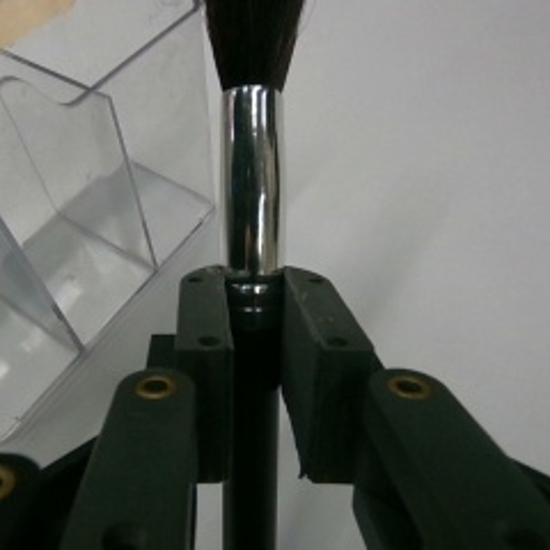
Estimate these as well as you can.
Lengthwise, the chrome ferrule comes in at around 3 cm.
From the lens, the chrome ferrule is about 8 cm away.
